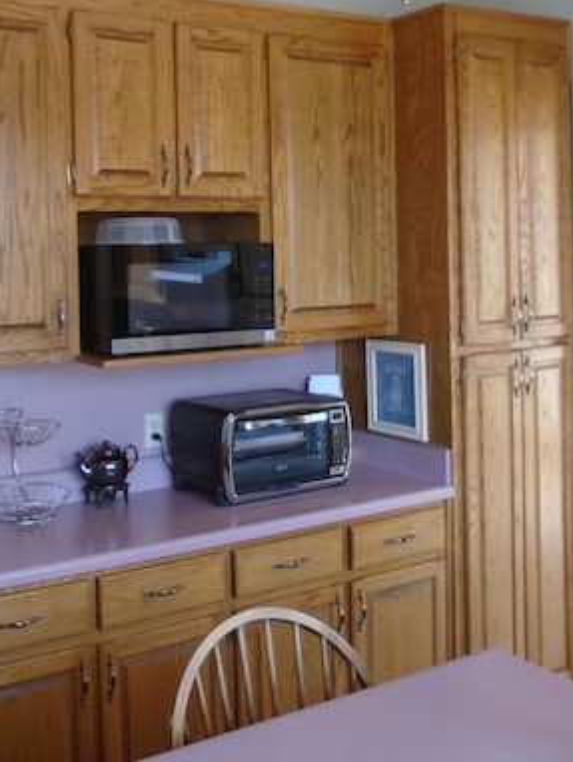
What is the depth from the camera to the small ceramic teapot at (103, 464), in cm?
278.3
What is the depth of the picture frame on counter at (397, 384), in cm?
311.1
